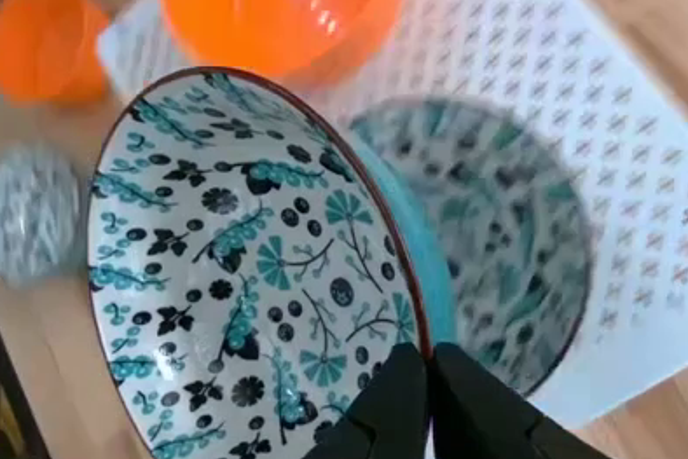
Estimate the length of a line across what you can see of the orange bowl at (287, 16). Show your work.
Actual size ≈ 10.7 cm
Opposite edges: (168, 20), (393, 20)
Size in the image = 393 - 168 = 225 px
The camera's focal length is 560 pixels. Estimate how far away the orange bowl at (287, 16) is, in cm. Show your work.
Distance = focal length · actual size / size in the image = 560 · 10.7 / 225 = 26.6 cm
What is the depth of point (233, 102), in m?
0.139
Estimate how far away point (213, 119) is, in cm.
14.8
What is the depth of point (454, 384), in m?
0.084
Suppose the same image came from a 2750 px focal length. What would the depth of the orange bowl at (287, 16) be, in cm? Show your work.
Distance = focal length · actual size / size in the image = 2750 · 10.7 / 225 = 130.8 cm
